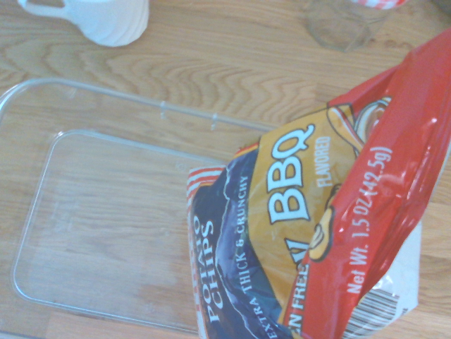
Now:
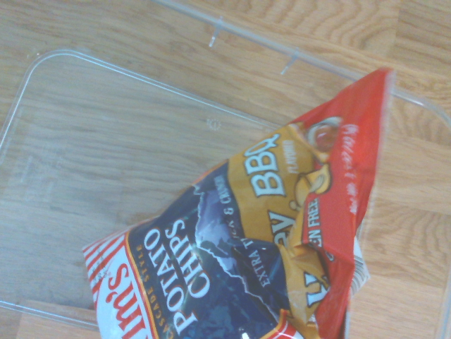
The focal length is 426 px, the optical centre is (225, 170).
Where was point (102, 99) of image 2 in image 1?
[100, 174]
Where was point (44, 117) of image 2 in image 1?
[62, 189]
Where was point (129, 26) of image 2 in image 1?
[118, 123]
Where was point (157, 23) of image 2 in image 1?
[137, 119]
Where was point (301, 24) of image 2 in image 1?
[240, 110]
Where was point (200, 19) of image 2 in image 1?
[167, 114]
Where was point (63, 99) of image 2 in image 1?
[74, 176]
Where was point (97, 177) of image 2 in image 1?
[97, 227]
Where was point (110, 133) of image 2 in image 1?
[106, 196]
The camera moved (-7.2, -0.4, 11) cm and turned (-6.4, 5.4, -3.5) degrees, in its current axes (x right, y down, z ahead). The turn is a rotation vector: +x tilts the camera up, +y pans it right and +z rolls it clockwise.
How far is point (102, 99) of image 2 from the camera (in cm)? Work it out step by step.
In image 1: (100, 174)
Lens distortion: small
With the camera's turn undone = (100, 174) rotated by (6.4, -5.4, 3.5) degrees = (56, 116)
Disparity in x = 56 - 102 = -46 px
Pixels from centre = 56 - 225 = -169 px
Depth = (focal length * move right - pixels from centre * move ahead) / disparity = (426 * (-7.2) - (-169) * 11) / (-46) = (-3067.2 - (-1859)) / (-46) = -1208.2 / (-46) = 26.3 cm
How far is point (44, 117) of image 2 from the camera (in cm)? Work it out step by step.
In image 1: (62, 189)
Lens distortion: small
With the camera's turn undone = (62, 189) rotated by (6.4, -5.4, 3.5) degrees = (14, 129)
Disparity in x = 14 - 44 = -30 px
Pixels from centre = 14 - 225 = -211 px
Depth = (focal length * move right - pixels from centre * move ahead) / disparity = (426 * (-7.2) - (-211) * 11) / (-30) = (-3067.2 - (-2321)) / (-30) = -746.2 / (-30) = 24.9 cm
